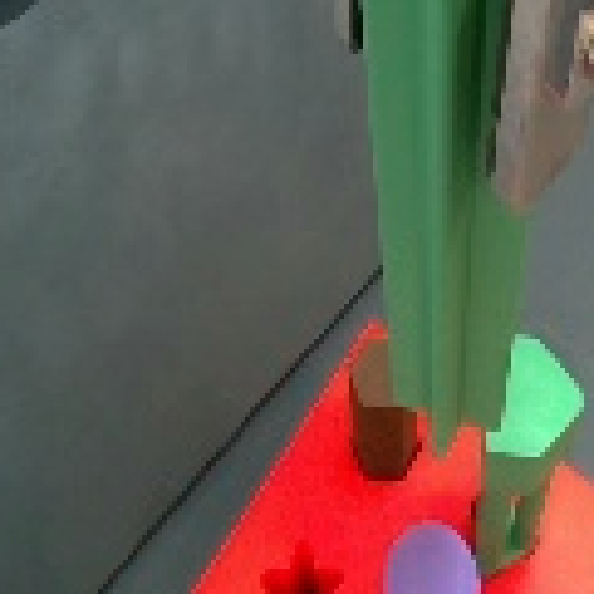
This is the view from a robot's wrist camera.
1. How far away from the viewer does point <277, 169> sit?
Approximately 46.9 cm
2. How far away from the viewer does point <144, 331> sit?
Approximately 43.6 cm
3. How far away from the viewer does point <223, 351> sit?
Approximately 45.6 cm
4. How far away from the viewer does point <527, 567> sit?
Approximately 36.1 cm
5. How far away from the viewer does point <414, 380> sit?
Approximately 19.6 cm
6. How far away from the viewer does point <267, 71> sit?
Approximately 46.4 cm
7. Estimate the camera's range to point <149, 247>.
Approximately 43.6 cm
